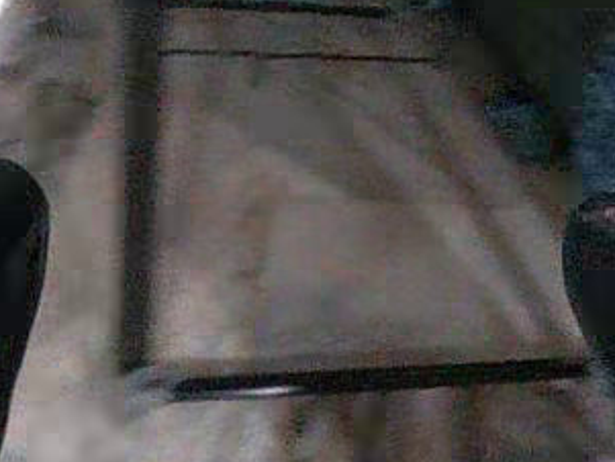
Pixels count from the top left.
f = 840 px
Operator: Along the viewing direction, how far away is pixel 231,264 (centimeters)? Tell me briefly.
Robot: Looks like 105.4 centimetres.
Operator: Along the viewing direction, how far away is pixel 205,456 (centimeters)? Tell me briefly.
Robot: Looks like 88.9 centimetres.
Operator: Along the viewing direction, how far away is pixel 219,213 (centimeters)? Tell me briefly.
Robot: Looks like 110.4 centimetres.
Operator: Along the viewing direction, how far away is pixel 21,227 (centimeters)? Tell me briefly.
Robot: Looks like 9.1 centimetres.
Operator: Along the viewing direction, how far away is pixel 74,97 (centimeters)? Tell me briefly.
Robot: Looks like 119.7 centimetres.
